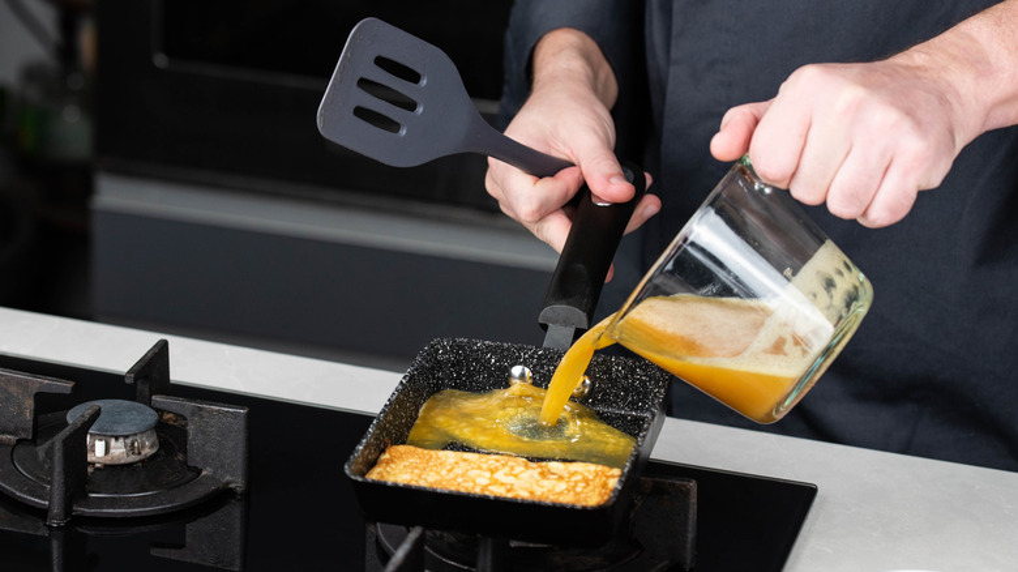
[request] Which one's nearer, the spot at pixel column 974, row 336 or the burner cap @ column 120, row 431?
[reply] burner cap @ column 120, row 431
[request] How far back from the lens is the spot at pixel column 952, row 98? Answer in millimeters. No need to be exact.
[reply] 1038
[request] In terms of distance from the camera, does the spot at pixel column 795, row 362 exceed the spot at pixel column 933, row 430?
[reply] No
[request] dist the spot at pixel column 974, row 336 to the burner cap @ column 120, row 431? Answer in millimeters. No need to be exact.
[reply] 607
